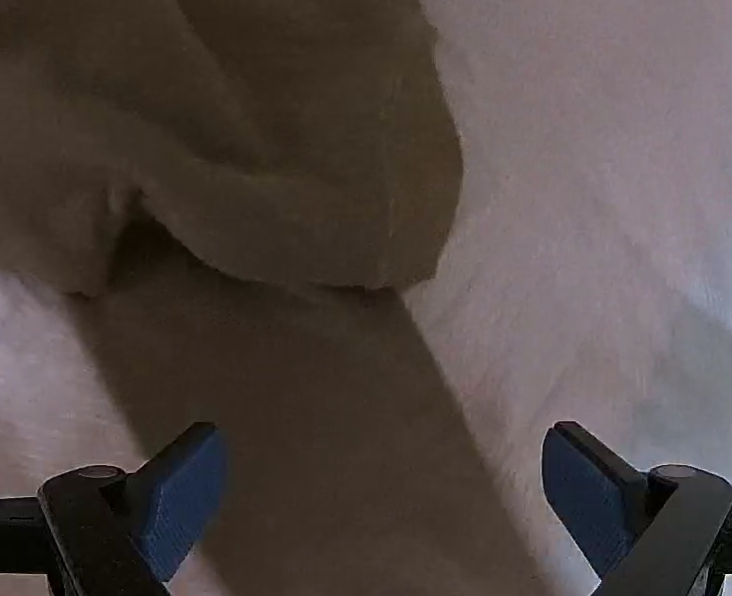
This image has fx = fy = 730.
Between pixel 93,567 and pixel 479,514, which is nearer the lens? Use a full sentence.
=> From the camera's viewpoint, the closer of pixel 479,514 and pixel 93,567 is pixel 93,567.
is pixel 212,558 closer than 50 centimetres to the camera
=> Yep
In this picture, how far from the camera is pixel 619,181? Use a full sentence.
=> The camera's distance to pixel 619,181 comes out to 33.6 centimetres.
